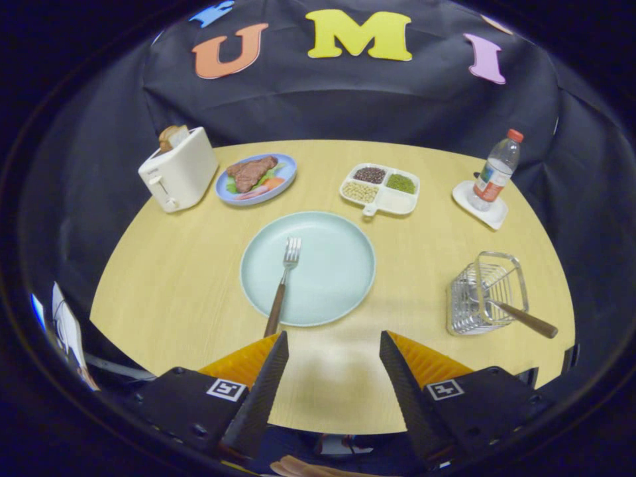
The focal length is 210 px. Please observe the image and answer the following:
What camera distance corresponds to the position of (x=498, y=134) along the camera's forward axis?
20.61 inches

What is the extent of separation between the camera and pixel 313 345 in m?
0.252

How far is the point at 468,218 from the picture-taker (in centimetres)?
37.3

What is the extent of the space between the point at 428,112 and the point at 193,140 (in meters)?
0.770

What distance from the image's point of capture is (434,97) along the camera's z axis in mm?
512

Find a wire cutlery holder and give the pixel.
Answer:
(484,291)

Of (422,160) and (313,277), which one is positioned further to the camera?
(422,160)

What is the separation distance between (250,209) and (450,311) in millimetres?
437

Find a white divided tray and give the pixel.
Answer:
(380,187)

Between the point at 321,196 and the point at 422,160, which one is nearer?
the point at 321,196

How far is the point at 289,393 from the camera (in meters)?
0.204

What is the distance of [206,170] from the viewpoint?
19.21 inches

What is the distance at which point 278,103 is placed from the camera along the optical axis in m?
0.632

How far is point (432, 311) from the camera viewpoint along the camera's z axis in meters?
0.261

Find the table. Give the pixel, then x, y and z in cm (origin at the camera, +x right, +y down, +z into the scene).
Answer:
[176, 291], at (-26.9, 11.0, 32.2)

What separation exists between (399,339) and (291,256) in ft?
0.816

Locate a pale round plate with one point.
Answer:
[335,265]

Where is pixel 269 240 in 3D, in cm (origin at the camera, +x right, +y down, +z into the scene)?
(-8.4, 0.3, 36.7)

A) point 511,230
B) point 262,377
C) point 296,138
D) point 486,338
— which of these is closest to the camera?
point 262,377

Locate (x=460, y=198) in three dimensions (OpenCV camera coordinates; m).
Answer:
(0.324, -0.110, 0.403)

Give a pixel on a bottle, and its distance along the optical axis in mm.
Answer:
(495, 171), 292 mm

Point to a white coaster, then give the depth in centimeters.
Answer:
(494, 213), 36.2 centimeters

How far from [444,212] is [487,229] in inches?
4.36
